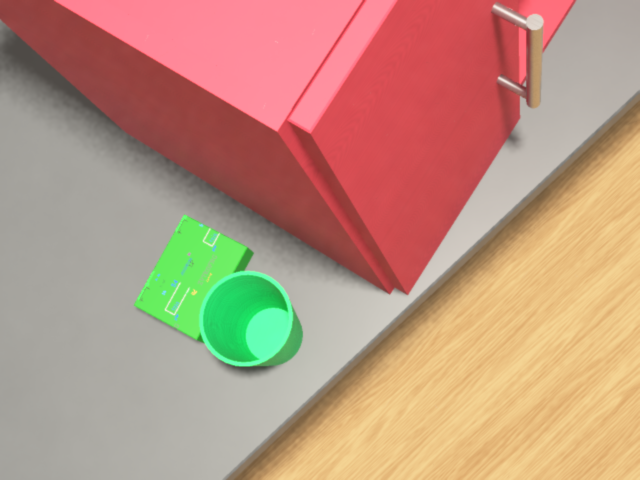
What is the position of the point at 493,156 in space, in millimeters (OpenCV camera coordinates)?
(155, -75, 1015)

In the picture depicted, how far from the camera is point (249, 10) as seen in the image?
575 mm

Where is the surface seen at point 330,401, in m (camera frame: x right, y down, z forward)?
(0.015, 0.238, 1.676)

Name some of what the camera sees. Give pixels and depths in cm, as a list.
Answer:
- cup (250,321): 103.2 cm

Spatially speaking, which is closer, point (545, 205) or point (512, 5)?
point (512, 5)

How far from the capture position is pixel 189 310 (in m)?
1.020

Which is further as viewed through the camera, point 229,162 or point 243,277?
point 243,277

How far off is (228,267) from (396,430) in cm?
70.4

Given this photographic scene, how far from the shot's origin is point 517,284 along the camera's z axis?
1.665 m

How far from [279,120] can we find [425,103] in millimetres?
180

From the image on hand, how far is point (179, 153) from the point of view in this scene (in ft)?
3.178

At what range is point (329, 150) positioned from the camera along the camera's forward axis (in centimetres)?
59.6

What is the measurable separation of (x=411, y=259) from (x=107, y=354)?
0.309 metres

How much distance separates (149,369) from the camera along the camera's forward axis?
1043mm

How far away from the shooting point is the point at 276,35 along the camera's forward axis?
56.9 centimetres

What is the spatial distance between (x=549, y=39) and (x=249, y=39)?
530 mm

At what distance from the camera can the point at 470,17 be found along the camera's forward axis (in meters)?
0.699

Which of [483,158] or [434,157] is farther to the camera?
[483,158]
